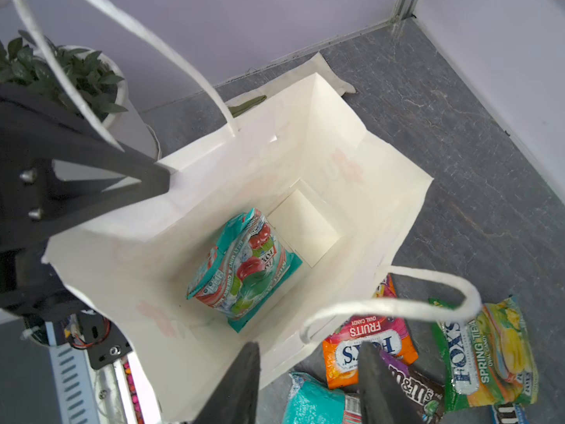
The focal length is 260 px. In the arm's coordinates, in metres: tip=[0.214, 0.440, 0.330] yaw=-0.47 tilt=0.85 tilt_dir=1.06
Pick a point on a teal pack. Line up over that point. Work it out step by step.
Teal pack: pixel (248, 265)
Spot straight below the gripper: (299, 344)
Error right in the image ≈ -0.055 m
Error up in the image ≈ 0.065 m
Image right, in the arm's axes = (cos(yaw), sin(yaw)) = (cos(-0.47), sin(-0.47)) = (0.892, -0.453)
Image up, in the arm's axes = (-sin(yaw), cos(yaw)) = (0.453, 0.892)
Move = error right × image right + error up × image up = -0.055 × (0.892, -0.453) + 0.065 × (0.453, 0.892) = (-0.020, 0.083) m
New position = tip + move = (0.214, 0.440) + (-0.020, 0.083) = (0.194, 0.523) m
Length of the move = √((-0.020)² + 0.083²) = 0.085 m
Lined up already (within 0.02 m)? 0.085 ≥ 0.02, so no
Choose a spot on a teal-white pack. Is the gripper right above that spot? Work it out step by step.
Teal-white pack: pixel (323, 413)
Spot straight below the gripper: (299, 344)
Error right in the image ≈ 0.037 m
Error up in the image ≈ -0.089 m
Image right, in the arm's axes = (cos(yaw), sin(yaw)) = (cos(-0.47), sin(-0.47)) = (0.892, -0.453)
Image up, in the arm's axes = (-sin(yaw), cos(yaw)) = (0.453, 0.892)
Move = error right × image right + error up × image up = 0.037 × (0.892, -0.453) + (-0.089) × (0.453, 0.892) = (-0.007, -0.096) m
New position = tip + move = (0.214, 0.440) + (-0.007, -0.096) = (0.207, 0.344) m
Length of the move = √((-0.007)² + (-0.096)²) = 0.096 m
Lined up (within 0.02 m)? 0.096 ≥ 0.02, so no
